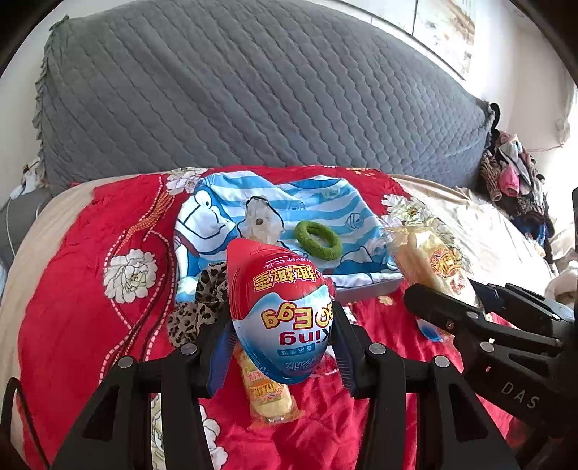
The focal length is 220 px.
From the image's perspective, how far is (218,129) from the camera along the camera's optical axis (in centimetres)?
51.5

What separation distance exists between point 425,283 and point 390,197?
442mm

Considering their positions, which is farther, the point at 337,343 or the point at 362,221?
the point at 362,221

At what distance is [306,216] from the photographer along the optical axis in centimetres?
39.6

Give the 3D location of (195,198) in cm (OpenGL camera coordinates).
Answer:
(-14.2, 7.8, -32.6)

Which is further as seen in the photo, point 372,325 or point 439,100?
point 439,100

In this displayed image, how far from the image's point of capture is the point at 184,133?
1.602ft

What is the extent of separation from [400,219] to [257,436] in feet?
1.52

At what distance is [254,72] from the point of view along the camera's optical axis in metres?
0.45

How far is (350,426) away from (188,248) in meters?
0.28

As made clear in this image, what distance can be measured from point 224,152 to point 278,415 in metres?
0.59

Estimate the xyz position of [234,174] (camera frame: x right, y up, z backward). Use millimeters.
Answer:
(-89, 126, -362)

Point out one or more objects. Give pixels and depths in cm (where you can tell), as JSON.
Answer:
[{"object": "green ring", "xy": [318, 240]}, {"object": "leopard-print scrunchie", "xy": [197, 307]}, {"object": "blue striped cartoon cloth", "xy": [325, 206], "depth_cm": 41.9}, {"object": "crumpled wrapper", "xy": [262, 222], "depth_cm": 25.1}]

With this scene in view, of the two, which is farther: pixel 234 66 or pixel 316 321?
pixel 234 66

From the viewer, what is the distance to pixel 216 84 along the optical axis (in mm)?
439

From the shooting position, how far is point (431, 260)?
0.382 feet

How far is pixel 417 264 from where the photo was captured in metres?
0.12

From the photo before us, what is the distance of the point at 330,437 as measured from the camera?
15.6 cm
